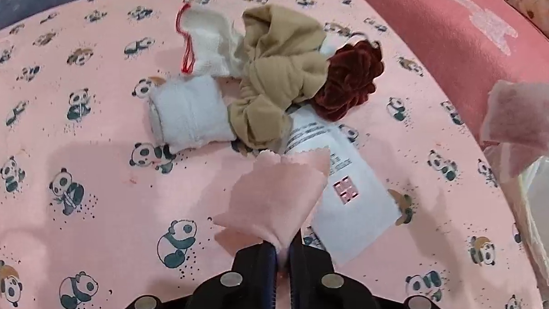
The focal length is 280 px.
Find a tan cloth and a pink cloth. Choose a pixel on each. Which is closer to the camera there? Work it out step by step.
Tan cloth: at (285, 71), depth ≈ 17.3 cm
Pink cloth: at (472, 40), depth ≈ 36.1 cm
Depths: 17.3 < 36.1
Closer to the camera: tan cloth
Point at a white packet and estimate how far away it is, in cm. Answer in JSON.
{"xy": [356, 208], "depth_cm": 18.4}
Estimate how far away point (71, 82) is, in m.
0.202
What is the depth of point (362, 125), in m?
0.236
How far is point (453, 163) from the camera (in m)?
0.235
